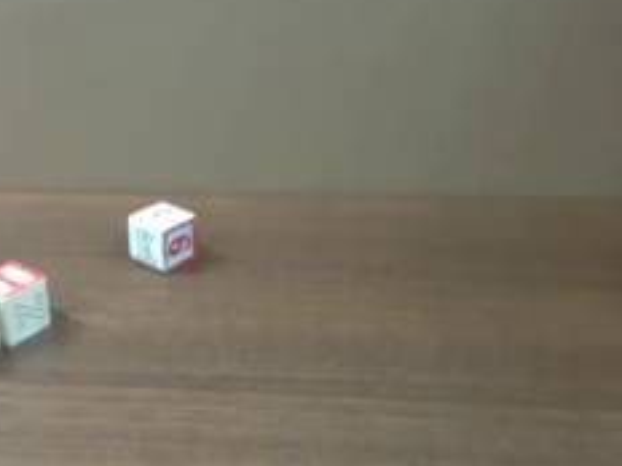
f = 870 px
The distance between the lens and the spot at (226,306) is 49.4 cm.
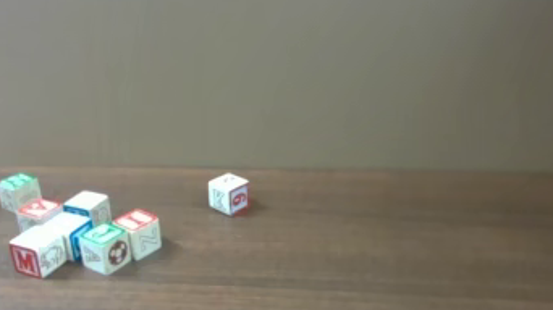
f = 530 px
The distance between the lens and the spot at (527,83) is 60.2 cm.
